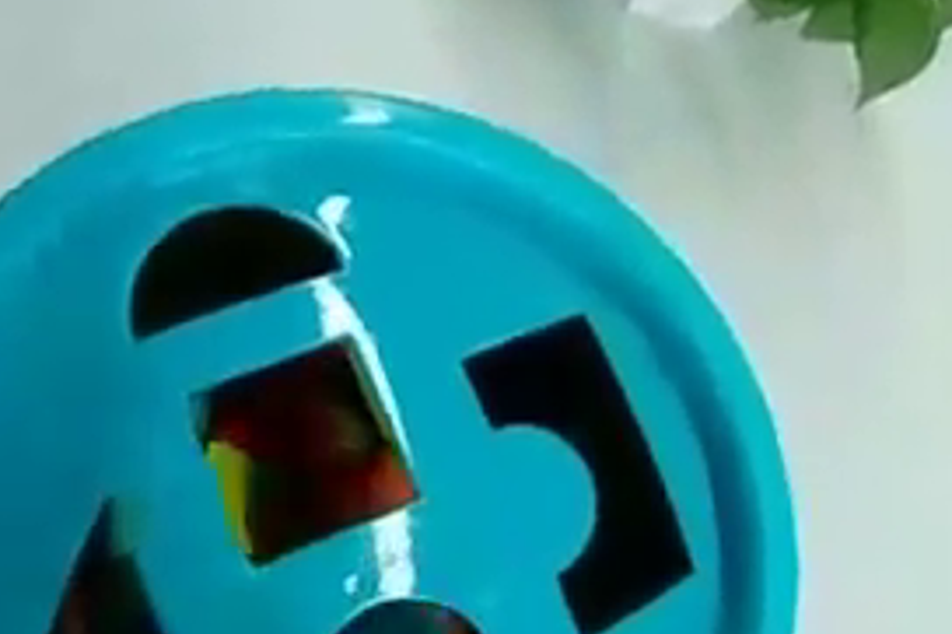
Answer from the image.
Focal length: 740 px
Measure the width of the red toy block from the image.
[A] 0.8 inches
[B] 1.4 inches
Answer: [B]
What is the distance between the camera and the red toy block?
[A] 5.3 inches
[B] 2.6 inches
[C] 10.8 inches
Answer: [A]
